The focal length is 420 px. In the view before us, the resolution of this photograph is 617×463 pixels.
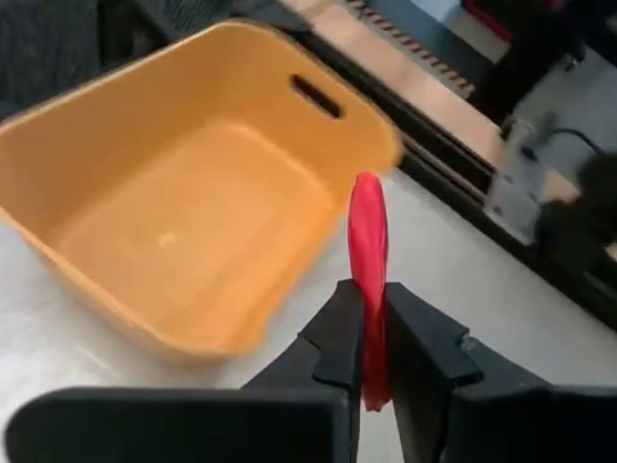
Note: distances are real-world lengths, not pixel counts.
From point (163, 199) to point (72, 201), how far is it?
5.1 centimetres

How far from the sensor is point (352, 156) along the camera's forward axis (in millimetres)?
305

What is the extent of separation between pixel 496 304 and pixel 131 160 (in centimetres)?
28.4

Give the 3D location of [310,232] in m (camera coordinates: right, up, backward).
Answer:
(0.002, -0.001, -0.294)

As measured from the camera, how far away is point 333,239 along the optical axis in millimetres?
303

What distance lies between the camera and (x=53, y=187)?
0.707ft

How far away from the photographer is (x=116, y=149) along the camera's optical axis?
0.242 m

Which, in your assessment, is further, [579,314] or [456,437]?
[579,314]

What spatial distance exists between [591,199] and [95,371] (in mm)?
363

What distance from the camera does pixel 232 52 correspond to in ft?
0.939

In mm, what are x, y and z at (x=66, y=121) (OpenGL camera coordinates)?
(-112, 51, -199)

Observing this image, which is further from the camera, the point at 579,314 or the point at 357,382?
the point at 579,314

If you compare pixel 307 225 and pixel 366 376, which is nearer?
pixel 366 376

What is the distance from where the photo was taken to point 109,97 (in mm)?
216

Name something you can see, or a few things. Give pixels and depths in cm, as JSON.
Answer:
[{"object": "red pepper", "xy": [368, 263], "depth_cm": 9.7}, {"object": "yellow-orange basket", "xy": [109, 153], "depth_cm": 24.0}]

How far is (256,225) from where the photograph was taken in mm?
282

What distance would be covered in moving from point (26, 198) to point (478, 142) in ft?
1.236

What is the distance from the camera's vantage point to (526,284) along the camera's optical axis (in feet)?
1.132
